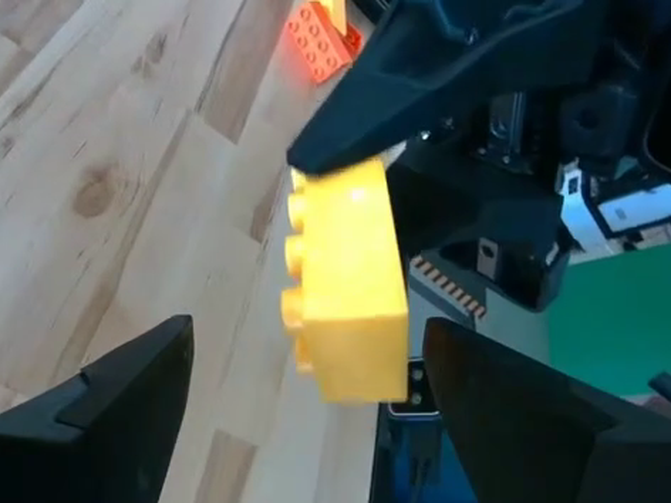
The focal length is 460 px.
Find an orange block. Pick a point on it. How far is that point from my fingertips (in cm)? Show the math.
Where the fingertips would meet: at (319, 340), depth ≈ 11.0 cm
Orange block: at (319, 41), depth ≈ 42.8 cm
Forward = object depth - fingertip depth = 42.8 - 11.0 = 31.8 cm
Right of the fingertips ≈ 3.0 cm
Down from the fingertips ≈ -22.3 cm
Straight-line distance = sqrt(forward^2 + right^2 + down^2) = sqrt(31.8^2 + 3.0^2 + (-22.3)^2) = 39.0 cm
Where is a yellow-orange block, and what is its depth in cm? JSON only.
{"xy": [347, 306], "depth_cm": 9.3}
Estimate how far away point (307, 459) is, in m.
0.301
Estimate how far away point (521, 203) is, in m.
0.143
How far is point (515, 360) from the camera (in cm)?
8.2
